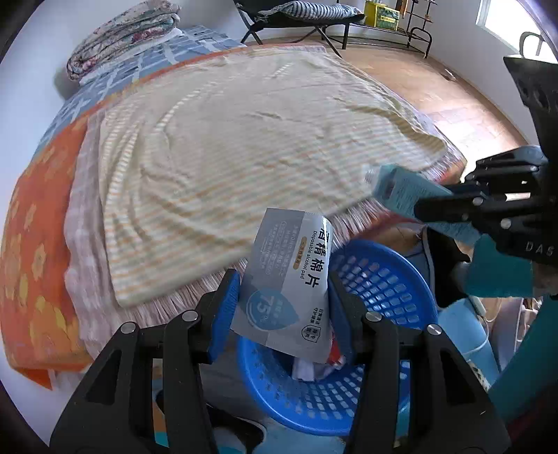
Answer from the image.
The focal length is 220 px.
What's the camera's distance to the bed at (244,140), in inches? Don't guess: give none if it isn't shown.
10.1
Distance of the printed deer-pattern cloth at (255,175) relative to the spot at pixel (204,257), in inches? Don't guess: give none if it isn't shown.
none
